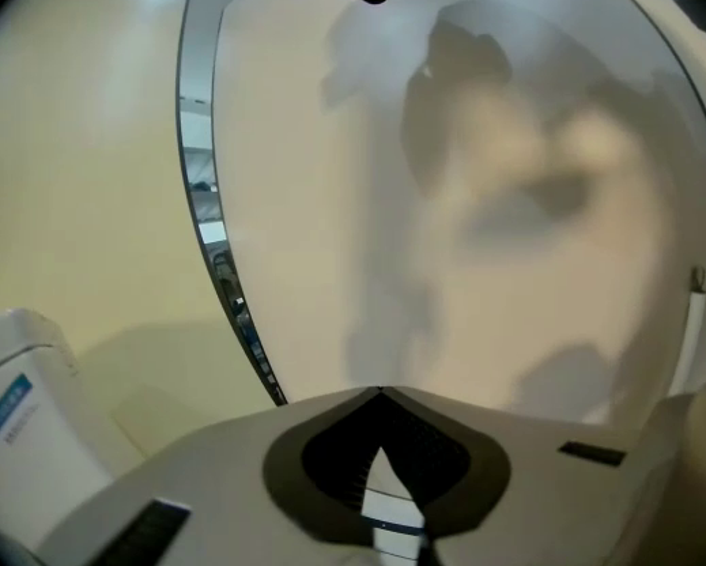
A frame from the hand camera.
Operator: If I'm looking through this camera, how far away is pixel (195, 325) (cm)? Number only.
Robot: 34
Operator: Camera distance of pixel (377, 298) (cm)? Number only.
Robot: 25
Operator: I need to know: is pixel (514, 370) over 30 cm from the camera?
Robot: No.
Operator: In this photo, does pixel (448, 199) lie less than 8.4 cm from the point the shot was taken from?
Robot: No.
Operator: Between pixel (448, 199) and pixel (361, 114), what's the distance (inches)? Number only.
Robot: 6
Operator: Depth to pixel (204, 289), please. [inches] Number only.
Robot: 14
